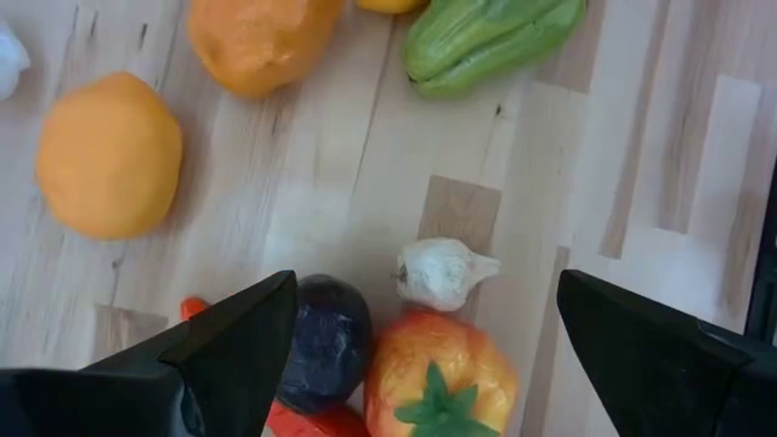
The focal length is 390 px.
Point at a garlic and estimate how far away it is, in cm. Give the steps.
Location: (443, 272)
Opposite edges: (397, 259), (477, 283)
Size in the image = sqrt((477 - 397)**2 + (283 - 259)**2) = 84 px
True size ~ 4.7 cm
Depth = focal length * true size / size in the image = 390 * 4.7 / 84 = 21.8 cm
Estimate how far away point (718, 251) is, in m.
0.262
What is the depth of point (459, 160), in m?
0.244
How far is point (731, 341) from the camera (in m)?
0.066
